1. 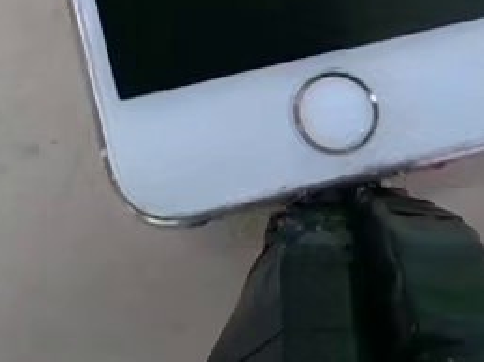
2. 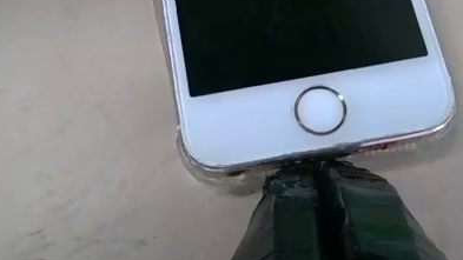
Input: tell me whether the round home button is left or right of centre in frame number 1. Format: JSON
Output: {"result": "right"}
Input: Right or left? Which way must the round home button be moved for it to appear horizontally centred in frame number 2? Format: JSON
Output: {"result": "left"}
